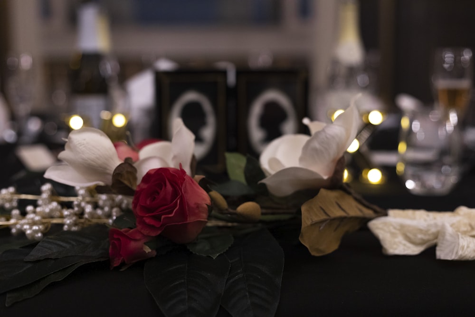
Between the champagne flute @ column 452, row 81 and the wine glass @ column 20, row 91, the distance is 1.08 metres.
Of the green leaf @ column 43, row 283 and the wine glass @ column 20, row 91, the lower depth value goes to the green leaf.
The distance between the lens and the white magnolia flower @ column 308, row 154 is 0.83 metres.
The camera sees the champagne flute @ column 452, row 81 at a depth of 1.32 metres.
In camera coordinates, the framed silhouette portrait @ column 194, row 110 has a depth of 1.41 metres.
The nearer to the camera, of the glass tumbler @ column 429, row 153 and the spot at pixel column 210, row 231, is the spot at pixel column 210, row 231.
Along the optical axis, the spot at pixel column 447, row 151 is offset behind the spot at pixel column 402, row 272 by 0.39 metres.
